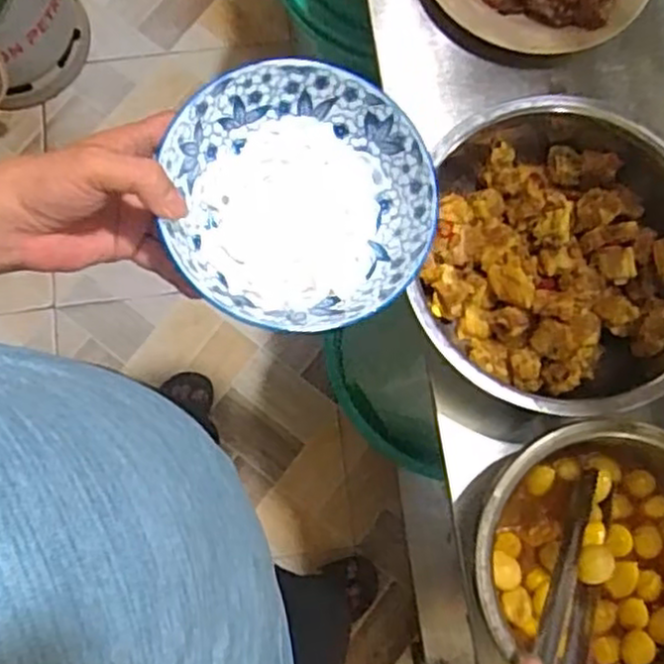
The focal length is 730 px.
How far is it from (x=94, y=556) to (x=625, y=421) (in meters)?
0.377

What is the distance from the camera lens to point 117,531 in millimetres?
276

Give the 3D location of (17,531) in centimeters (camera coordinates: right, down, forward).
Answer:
(-10.0, 6.4, 23.7)

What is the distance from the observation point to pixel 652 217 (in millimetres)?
602

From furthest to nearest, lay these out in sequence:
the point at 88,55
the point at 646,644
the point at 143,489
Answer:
the point at 88,55 > the point at 646,644 > the point at 143,489

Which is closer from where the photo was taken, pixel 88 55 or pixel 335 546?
pixel 335 546

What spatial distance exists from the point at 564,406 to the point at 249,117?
0.964 feet

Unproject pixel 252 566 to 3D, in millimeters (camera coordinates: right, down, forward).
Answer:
(-39, 114, 358)

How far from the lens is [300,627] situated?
1.116m

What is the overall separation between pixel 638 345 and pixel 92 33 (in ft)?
4.164

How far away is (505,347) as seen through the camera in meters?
0.578

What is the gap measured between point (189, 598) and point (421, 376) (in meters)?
0.539

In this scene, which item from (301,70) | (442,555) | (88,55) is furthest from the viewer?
(88,55)

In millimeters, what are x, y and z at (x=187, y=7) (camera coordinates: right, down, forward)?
(-285, -643, 1450)

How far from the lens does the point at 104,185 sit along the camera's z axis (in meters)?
0.409

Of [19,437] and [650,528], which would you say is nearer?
[19,437]

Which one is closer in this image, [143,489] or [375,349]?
[143,489]

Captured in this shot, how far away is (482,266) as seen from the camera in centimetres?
57.3

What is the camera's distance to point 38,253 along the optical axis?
1.424 feet

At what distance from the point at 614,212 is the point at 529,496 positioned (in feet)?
0.763

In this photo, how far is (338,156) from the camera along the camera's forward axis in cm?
49.8

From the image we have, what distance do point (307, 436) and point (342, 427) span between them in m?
0.064

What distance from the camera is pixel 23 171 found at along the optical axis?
1.329ft
